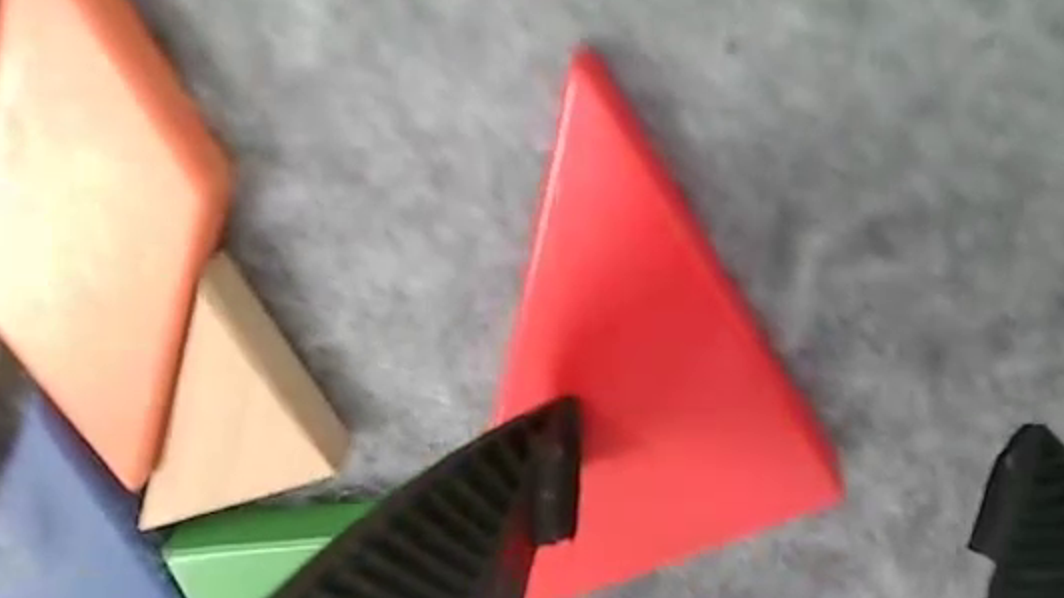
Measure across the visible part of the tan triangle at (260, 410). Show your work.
Physical size ≈ 2.2 cm
Edge pixels: (176, 389), (346, 433)
Apparent size = √((346 − 176)² + (433 − 389)²) = 176 px
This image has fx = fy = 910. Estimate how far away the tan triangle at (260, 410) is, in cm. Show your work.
Depth = focal length × physical size / apparent size = 910 × 2.2 / 176 = 11.4 cm
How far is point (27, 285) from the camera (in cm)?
11.0
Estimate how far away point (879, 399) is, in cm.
11.7
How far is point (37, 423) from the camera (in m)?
0.122
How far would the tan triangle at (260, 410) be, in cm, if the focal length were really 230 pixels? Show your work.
Depth = focal length × physical size / apparent size = 230 × 2.2 / 176 = 2.9 cm
